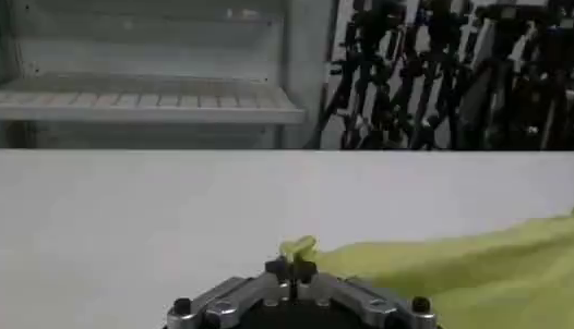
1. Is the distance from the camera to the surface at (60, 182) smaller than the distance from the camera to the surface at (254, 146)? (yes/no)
yes
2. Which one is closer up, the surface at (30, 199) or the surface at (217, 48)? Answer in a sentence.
The surface at (30, 199) sits closer.
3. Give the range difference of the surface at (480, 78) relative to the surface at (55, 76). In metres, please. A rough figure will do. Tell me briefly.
About 0.3m further away.
